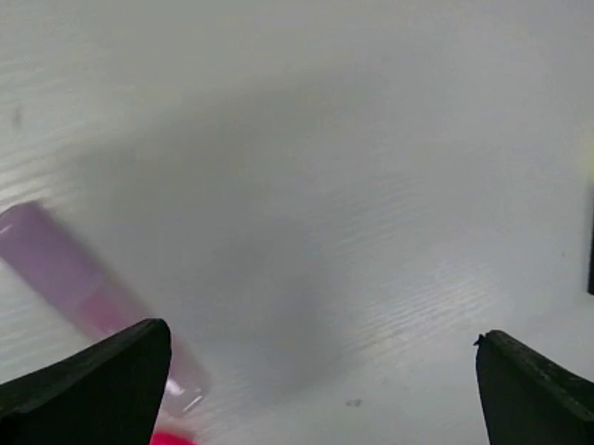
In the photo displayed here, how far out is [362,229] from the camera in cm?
29.9

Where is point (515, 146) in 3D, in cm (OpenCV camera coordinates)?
(12.8, -4.5, 32.8)

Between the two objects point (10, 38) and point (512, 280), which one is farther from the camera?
point (512, 280)

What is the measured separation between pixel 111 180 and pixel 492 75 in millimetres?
212

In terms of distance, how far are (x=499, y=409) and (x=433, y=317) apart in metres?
0.198

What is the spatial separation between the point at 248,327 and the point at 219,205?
62mm

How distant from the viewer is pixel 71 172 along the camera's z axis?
9.97 inches

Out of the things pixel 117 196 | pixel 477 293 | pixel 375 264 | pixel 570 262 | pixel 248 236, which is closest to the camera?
pixel 117 196

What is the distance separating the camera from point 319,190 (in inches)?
11.43

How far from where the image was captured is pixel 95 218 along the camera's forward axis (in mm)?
257

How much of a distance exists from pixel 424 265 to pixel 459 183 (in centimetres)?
5.1

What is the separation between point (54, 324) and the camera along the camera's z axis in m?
0.253

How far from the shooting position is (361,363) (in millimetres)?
303

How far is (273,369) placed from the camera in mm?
287

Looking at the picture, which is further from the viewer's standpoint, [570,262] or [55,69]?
[570,262]

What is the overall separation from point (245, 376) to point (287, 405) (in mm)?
29

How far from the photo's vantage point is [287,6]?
0.281m

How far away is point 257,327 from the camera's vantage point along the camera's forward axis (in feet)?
0.929

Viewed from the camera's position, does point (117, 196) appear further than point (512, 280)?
No

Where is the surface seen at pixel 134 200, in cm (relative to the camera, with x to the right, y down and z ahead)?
(-7.2, -0.9, 26.2)

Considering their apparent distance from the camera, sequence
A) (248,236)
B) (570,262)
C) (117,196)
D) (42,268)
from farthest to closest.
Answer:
1. (570,262)
2. (248,236)
3. (117,196)
4. (42,268)

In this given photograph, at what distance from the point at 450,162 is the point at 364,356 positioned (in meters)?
0.118

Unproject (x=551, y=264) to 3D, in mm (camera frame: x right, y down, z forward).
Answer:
(160, 26, 343)
